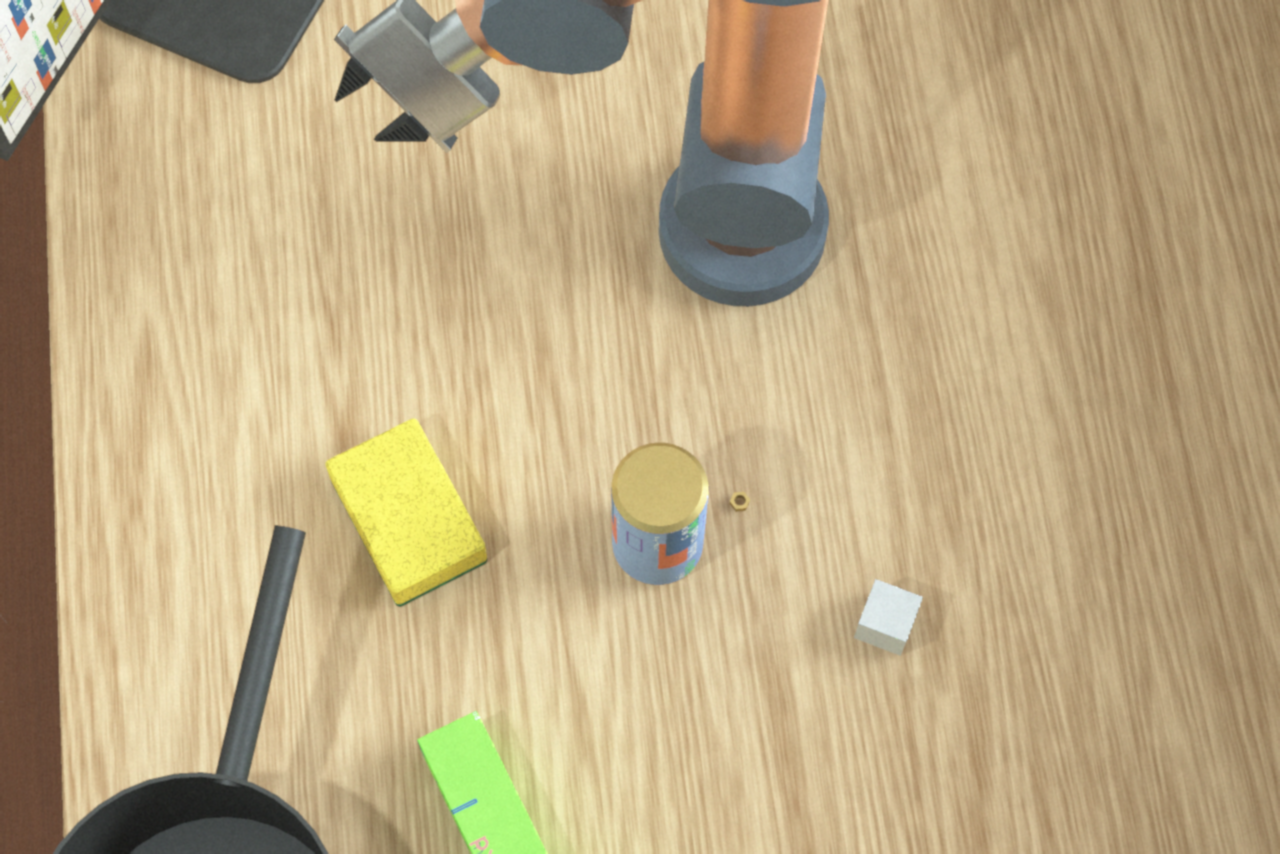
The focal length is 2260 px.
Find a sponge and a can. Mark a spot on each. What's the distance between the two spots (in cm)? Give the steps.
Sponge: at (407, 512), depth ≈ 161.5 cm
Can: at (658, 513), depth ≈ 152.6 cm
Offset in the image plane ≈ 17.8 cm
Depth offset = 161.5 − 152.6 = 8.9 cm
Total distance = √(offset in the image plane² + depth offset²) = √(17.8² + 8.9²) = 19.9 cm
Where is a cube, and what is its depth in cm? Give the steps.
Position in the image: (888, 617)
Edge pixels: (877, 646), (898, 588)
Apparent span = √((898 − 877)² + (646 − 588)²) = 62 px
Real span ≈ 4.4 cm
Distance from the camera = focal length × real span / apparent span = 2260 × 4.4 / 62 = 160.4 cm
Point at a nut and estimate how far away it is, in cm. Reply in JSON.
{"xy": [742, 496], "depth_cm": 165.6}
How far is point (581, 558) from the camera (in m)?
1.642
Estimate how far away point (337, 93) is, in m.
1.629
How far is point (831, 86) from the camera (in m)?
1.789
